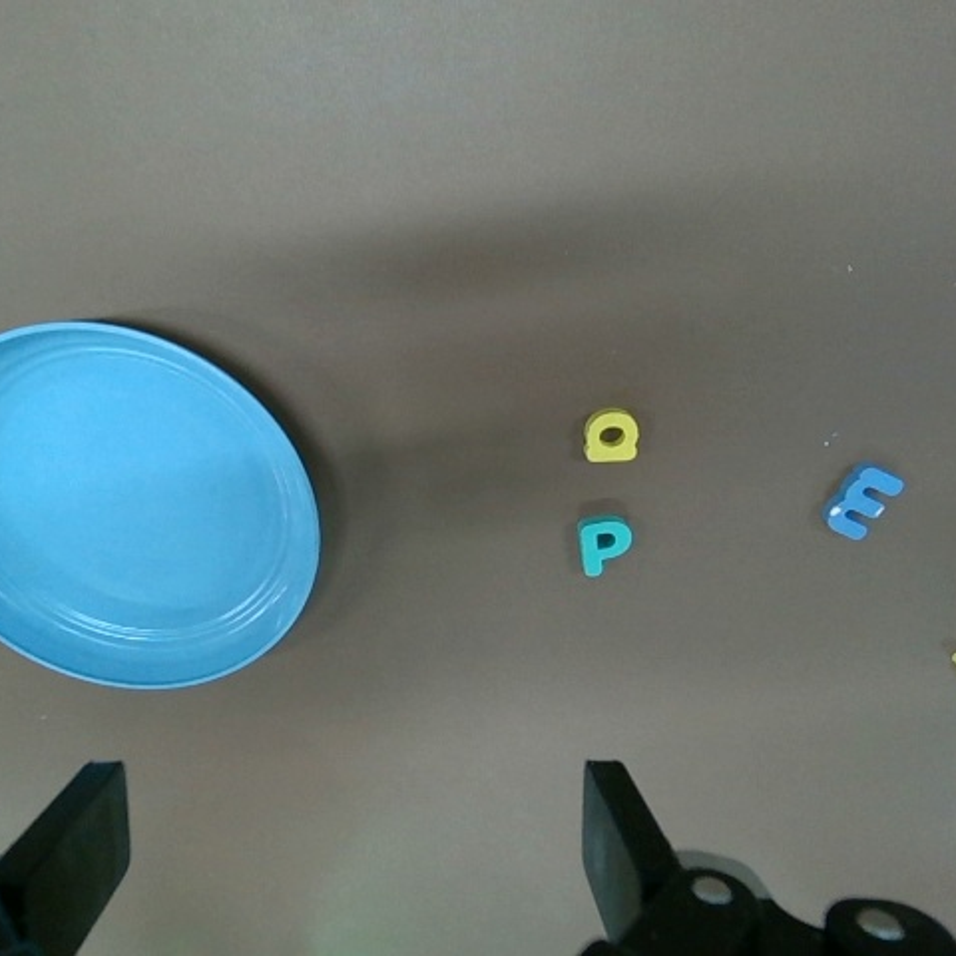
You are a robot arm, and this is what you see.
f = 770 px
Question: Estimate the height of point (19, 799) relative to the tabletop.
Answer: about 0.0 centimetres

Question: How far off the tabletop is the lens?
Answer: about 34.4 centimetres

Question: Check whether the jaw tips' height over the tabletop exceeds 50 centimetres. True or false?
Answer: false

